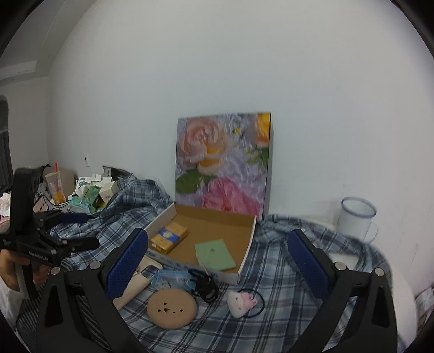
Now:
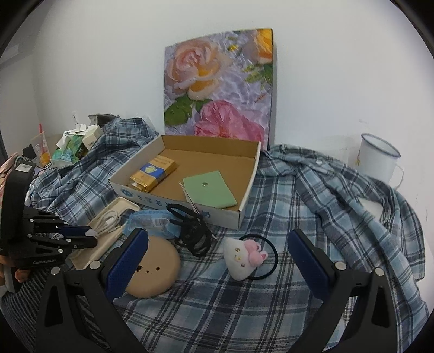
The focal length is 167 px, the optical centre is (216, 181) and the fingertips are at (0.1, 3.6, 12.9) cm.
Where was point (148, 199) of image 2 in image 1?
[169, 261]
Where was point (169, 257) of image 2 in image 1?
[188, 302]
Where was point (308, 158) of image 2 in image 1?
[295, 226]
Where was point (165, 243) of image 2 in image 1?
[185, 293]
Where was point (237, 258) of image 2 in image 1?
[236, 304]
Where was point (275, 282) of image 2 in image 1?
[262, 319]
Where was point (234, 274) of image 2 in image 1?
[234, 314]
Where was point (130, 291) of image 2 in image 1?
[159, 324]
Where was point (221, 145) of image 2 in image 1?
[224, 217]
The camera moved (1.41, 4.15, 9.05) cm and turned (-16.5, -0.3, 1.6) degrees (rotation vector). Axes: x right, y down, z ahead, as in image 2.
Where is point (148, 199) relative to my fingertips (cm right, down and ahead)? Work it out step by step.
In image 1: (169, 261)
Lens distortion: large, but it mostly cancels out here
Corrected for the turn = (169, 261) rotated by (16.5, 0.3, -1.6) degrees = (175, 209)
Disparity in x = 175 - 148 = 27 px
Pixels from centre = 175 - 216 = -41 px
Depth = (focal length * move right - pixels from centre * move ahead) / disparity = (167 * 1.41 - (-41) * 9.05) / 27 = (235.47 - (-371.05)) / 27 = 606.52 / 27 = 22.5 cm
Right of the camera ≈ -9.7 cm
Down from the camera ≈ 2.5 cm
From the fingertips = (right, down, depth) - fingertips = (-9.7, 2.5, 22.5) - (0.1, 3.6, 12.9) = (-9.8, -1.1, 9.6) cm
Between the fingers? no
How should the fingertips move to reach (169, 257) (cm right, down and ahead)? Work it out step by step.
In image 1: (188, 302)
Lens distortion: large, but it mostly cancels out here
Corrected for the turn = (188, 302) rotated by (16.5, 0.3, -1.6) degrees = (195, 240)
Disparity in x = 195 - 169 = 26 px
Pixels from centre = 195 - 216 = -21 px
Depth = (focal length * move right - pixels from centre * move ahead) / disparity = (167 * 1.41 - (-21) * 9.05) / 26 = (235.47 - (-190.05)) / 26 = 425.52 / 26 = 16.4 cm
Right of the camera ≈ -5.1 cm
Down from the camera ≈ 8.3 cm
From the fingertips = (right, down, depth) - fingertips = (-5.1, 8.3, 16.4) - (0.1, 3.6, 12.9) = (-5.2, 4.7, 3.5) cm
Between the fingers? no
